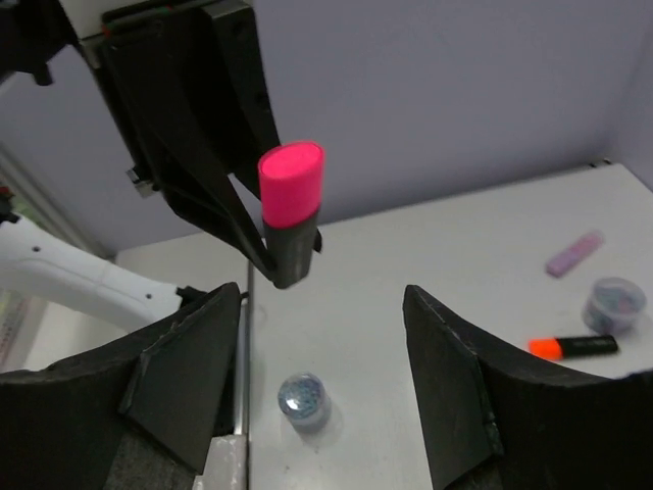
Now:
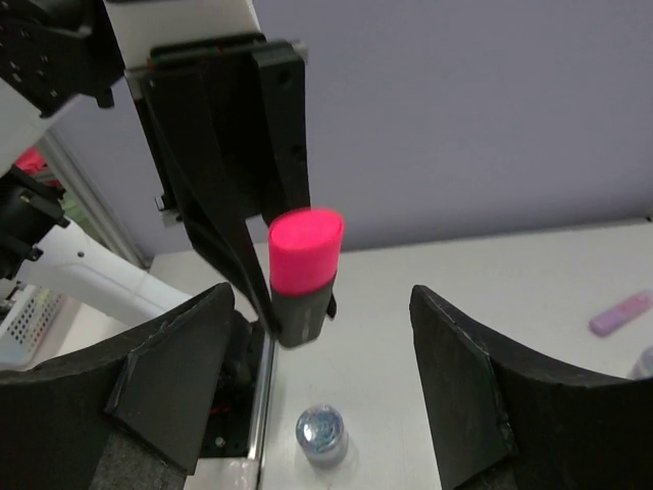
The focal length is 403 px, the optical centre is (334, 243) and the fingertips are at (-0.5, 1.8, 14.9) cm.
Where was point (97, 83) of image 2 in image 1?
[34, 58]
